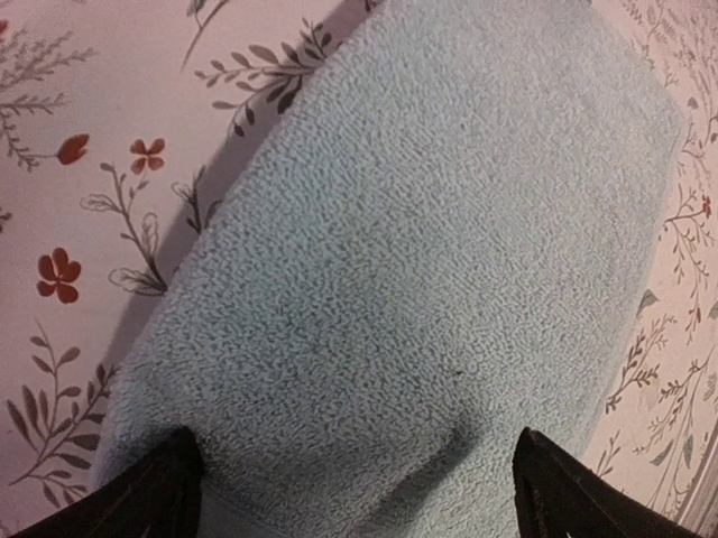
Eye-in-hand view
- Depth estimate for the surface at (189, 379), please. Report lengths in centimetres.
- About 9.3 cm
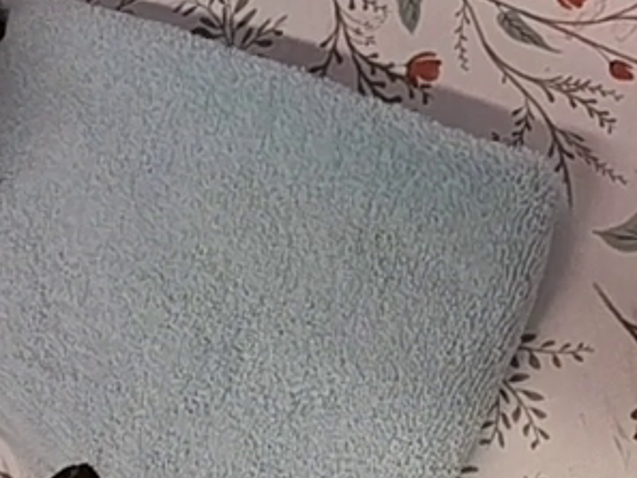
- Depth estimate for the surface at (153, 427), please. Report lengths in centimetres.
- About 22.6 cm
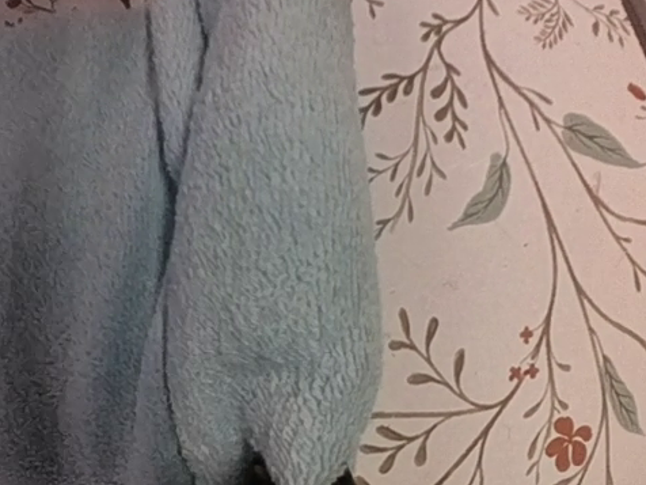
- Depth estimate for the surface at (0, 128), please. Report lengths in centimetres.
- About 11.6 cm
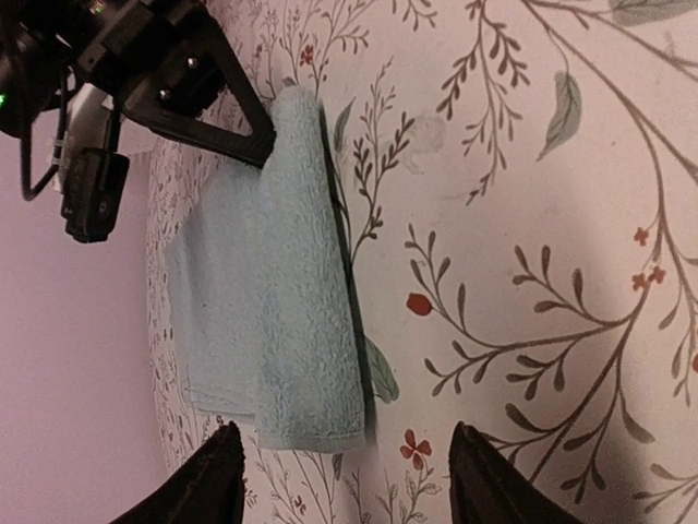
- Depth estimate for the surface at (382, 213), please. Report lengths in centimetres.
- About 14.4 cm
